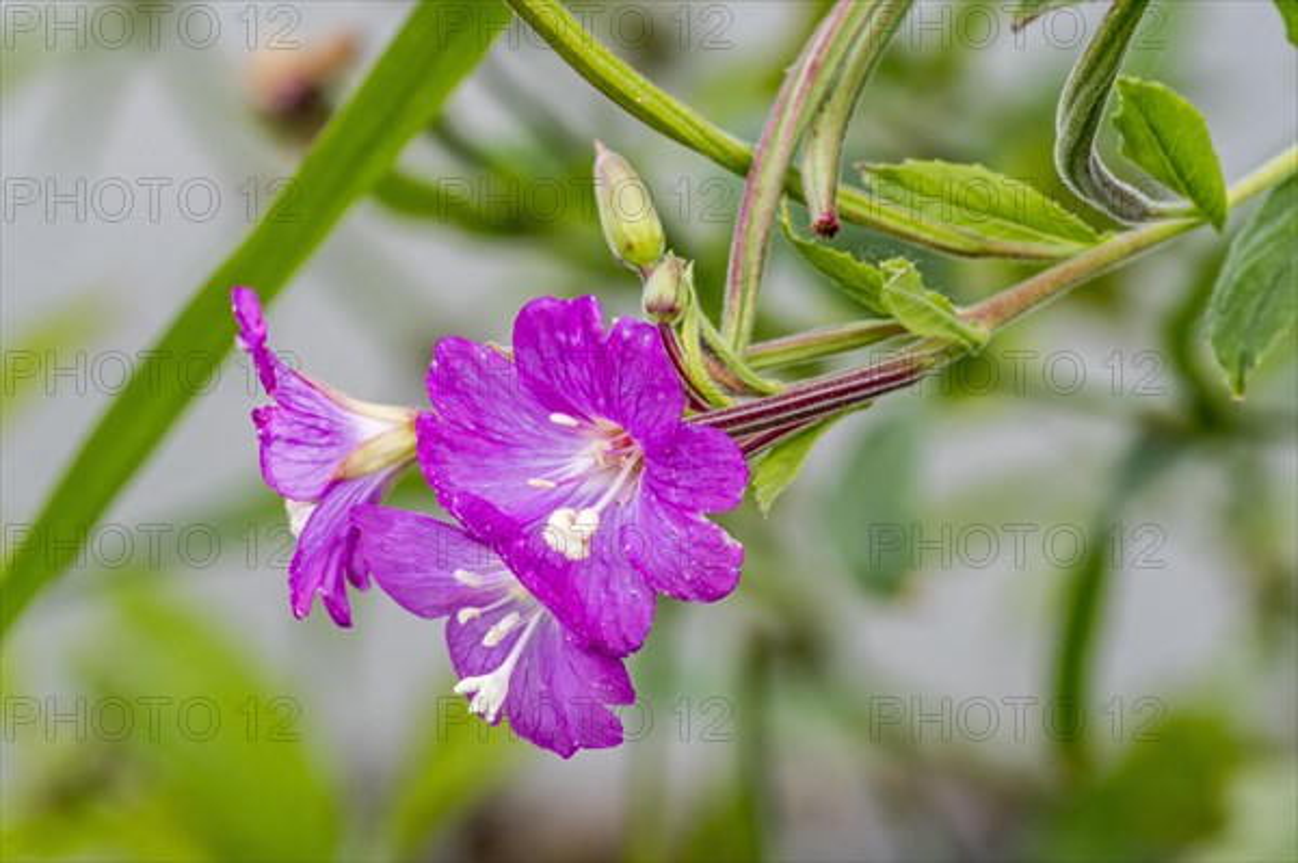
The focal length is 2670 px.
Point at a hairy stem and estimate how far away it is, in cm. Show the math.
Pixel: (1117, 251)
Opposite edges: (965, 316), (1294, 161)
Apparent span = sqrt((1294 - 965)^2 + (316 - 161)^2) = 364 px
True span ≈ 2.6 cm
Depth = focal length * true span / apparent span = 2670 * 2.6 / 364 = 19.1 cm
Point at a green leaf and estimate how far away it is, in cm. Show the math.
Pixel: (978, 204)
Opposite edges: (859, 167), (1097, 239)
Apparent span = sqrt((1097 - 859)^2 + (239 - 167)^2) = 249 px
True span ≈ 1.8 cm
Depth = focal length * true span / apparent span = 2670 * 1.8 / 249 = 19.3 cm
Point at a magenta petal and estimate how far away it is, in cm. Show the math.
Pixel: (297, 416)
Opposite edges: (236, 288), (327, 485)
Apparent span = sqrt((327 - 236)^2 + (485 - 288)^2) = 217 px
True span ≈ 1.5 cm
Depth = focal length * true span / apparent span = 2670 * 1.5 / 217 = 18.5 cm
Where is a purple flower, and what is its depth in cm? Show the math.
Pixel: (587, 466)
Opposite edges: (466, 340), (695, 600)
Apparent span = sqrt((695 - 466)^2 + (600 - 340)^2) = 346 px
True span ≈ 2.3 cm
Depth = focal length * true span / apparent span = 2670 * 2.3 / 346 = 17.7 cm
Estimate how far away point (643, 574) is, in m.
0.17
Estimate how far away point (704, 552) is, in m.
0.17
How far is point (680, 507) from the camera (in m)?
0.17
